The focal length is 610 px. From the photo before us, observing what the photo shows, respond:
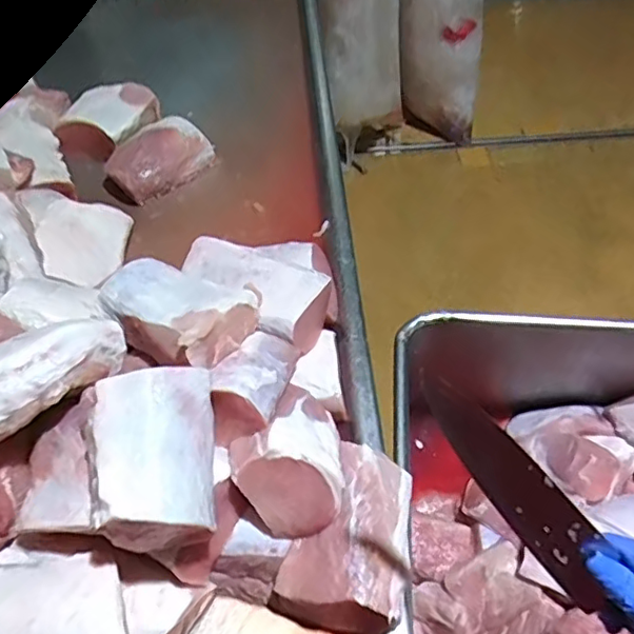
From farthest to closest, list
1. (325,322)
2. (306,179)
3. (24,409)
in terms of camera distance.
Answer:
(306,179) → (325,322) → (24,409)

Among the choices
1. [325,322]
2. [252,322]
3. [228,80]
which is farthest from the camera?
[228,80]

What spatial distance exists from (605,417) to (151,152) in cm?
88.2

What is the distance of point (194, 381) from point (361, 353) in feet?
0.831

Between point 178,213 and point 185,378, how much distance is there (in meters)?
0.513

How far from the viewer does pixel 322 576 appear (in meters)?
0.539

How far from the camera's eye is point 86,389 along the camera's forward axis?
558mm

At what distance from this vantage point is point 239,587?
1.924ft

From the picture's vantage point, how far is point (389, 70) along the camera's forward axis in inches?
91.09

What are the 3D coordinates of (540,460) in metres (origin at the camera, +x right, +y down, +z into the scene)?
(0.347, 0.223, 0.949)

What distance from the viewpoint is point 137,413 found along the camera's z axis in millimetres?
523

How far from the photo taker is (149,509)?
474 mm

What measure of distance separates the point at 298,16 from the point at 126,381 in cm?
122.0

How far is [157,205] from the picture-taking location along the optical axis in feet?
3.335

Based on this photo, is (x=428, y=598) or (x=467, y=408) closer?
(x=467, y=408)

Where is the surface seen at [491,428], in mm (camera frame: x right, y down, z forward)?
(115, 74, 406)

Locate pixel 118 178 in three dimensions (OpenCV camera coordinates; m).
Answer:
(-0.326, -0.228, 1.007)

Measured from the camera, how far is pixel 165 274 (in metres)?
0.691

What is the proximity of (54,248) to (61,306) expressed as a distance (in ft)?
0.580

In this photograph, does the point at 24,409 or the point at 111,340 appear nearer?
the point at 24,409

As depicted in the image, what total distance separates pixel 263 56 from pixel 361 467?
3.449ft

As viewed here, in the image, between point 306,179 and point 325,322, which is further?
point 306,179

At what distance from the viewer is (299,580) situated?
54.7 centimetres
